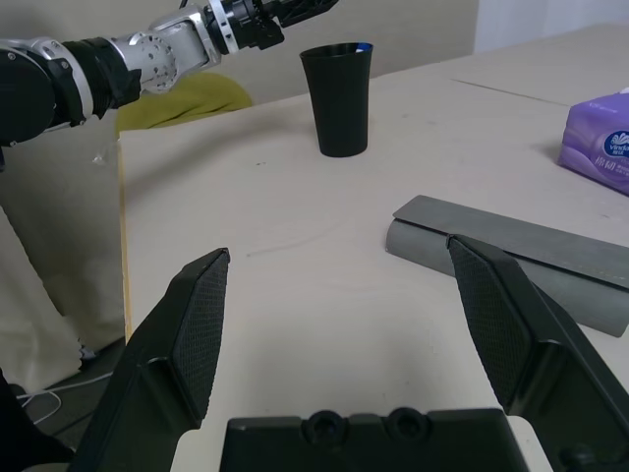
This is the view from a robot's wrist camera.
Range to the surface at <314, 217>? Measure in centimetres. 37.3
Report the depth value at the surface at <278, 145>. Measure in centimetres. 54.3
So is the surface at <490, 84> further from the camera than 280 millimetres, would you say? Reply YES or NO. YES
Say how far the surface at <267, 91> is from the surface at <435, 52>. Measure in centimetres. 65.1
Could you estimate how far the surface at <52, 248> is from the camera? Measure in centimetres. 116.1
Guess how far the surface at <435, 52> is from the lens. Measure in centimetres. 138.9
